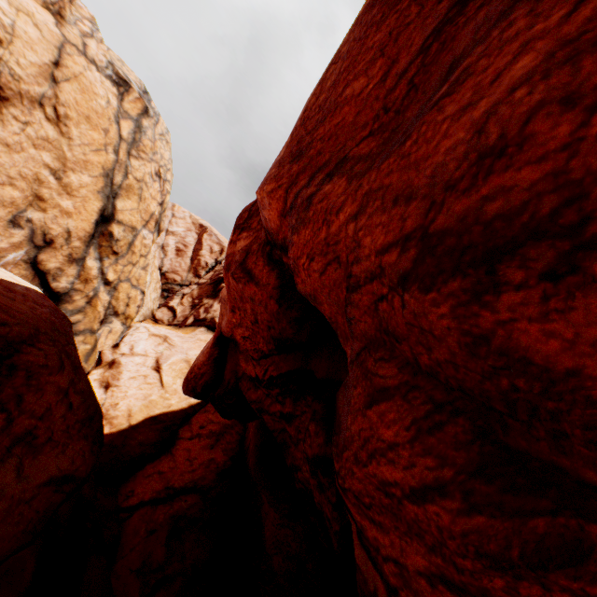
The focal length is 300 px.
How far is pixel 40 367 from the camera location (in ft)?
11.7

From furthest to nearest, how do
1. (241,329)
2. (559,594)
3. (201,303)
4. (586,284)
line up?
(201,303) > (241,329) > (559,594) > (586,284)

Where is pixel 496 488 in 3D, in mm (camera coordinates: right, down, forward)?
(1170, 1120, 1762)

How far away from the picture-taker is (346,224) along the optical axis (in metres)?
2.66

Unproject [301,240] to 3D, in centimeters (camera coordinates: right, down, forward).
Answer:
(4, -65, 335)

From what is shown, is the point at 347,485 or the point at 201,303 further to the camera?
the point at 201,303

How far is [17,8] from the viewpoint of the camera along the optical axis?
37.9ft

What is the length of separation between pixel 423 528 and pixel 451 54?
3.46 meters

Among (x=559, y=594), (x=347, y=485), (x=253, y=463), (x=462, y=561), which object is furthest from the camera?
(x=253, y=463)

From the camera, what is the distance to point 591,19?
4.56 ft

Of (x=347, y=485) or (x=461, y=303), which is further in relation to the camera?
(x=347, y=485)

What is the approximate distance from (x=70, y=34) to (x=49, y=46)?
5.99ft

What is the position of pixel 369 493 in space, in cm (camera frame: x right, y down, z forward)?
(62, 170, 260)

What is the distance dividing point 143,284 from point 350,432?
21577 mm

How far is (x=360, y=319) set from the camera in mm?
2801

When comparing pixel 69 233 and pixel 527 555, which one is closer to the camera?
pixel 527 555

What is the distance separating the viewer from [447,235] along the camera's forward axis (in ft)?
5.41

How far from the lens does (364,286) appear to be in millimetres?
2609

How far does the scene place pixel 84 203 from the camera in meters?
15.8

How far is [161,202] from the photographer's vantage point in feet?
75.4

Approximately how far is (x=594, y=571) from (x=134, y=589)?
1650cm

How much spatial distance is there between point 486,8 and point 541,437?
282 centimetres

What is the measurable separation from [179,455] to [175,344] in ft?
24.5
